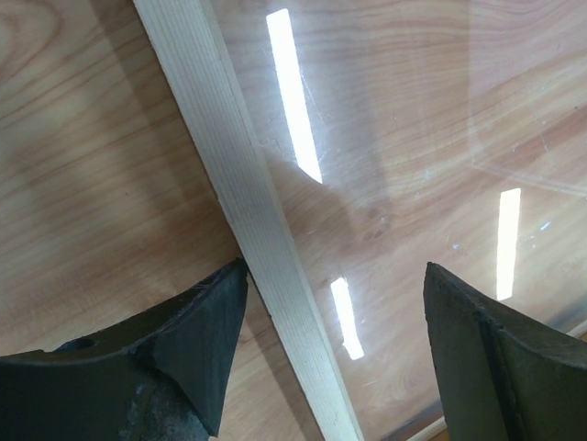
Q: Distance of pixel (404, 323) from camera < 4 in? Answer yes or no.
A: no
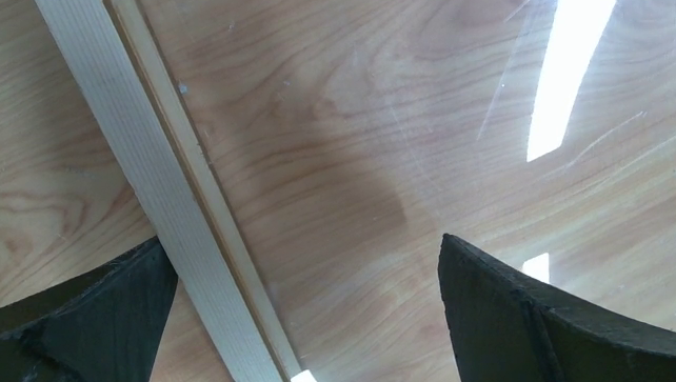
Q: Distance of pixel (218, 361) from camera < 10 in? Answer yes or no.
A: yes
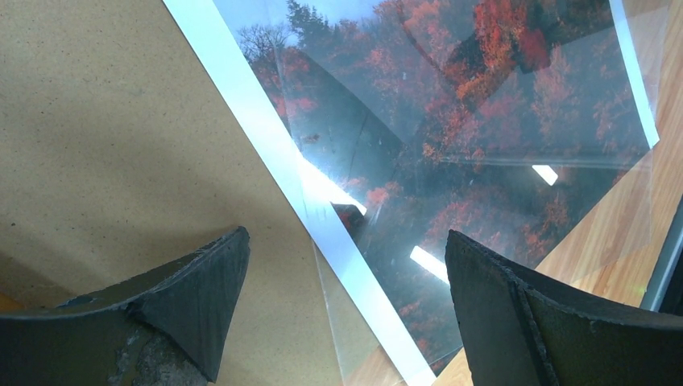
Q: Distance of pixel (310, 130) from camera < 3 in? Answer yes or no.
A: no
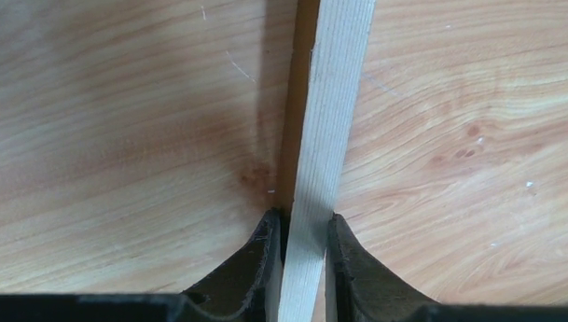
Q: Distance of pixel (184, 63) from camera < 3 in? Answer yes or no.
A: no
